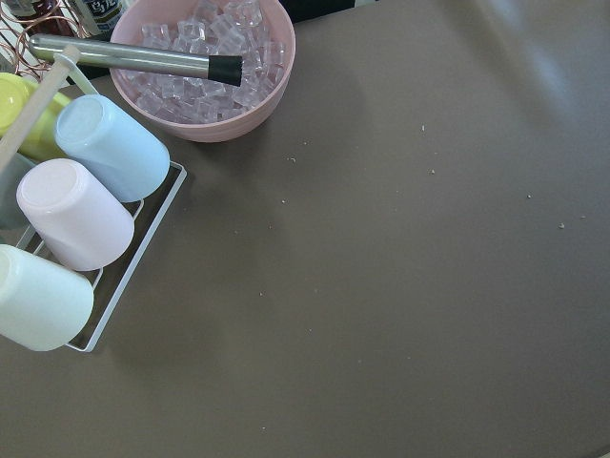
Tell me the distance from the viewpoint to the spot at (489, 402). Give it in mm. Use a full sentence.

The distance between the lens and the spot at (489, 402) is 447 mm.

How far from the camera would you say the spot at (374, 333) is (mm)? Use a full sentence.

Seen from the camera, the spot at (374, 333) lies at a depth of 470 mm.

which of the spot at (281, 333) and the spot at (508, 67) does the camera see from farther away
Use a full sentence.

In this photo, of the spot at (281, 333) and the spot at (508, 67), the more distant one is the spot at (508, 67).

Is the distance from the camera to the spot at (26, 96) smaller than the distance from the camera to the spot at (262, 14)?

yes

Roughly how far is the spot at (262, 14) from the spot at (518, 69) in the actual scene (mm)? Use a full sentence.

The segment joining the spot at (262, 14) and the spot at (518, 69) has a length of 330 mm.

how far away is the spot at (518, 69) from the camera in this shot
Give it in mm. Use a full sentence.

Relative to the camera, the spot at (518, 69) sits at a depth of 567 mm.

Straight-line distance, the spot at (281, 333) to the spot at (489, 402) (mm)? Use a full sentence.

In the real scene, the spot at (281, 333) and the spot at (489, 402) are separated by 222 mm, point to point.

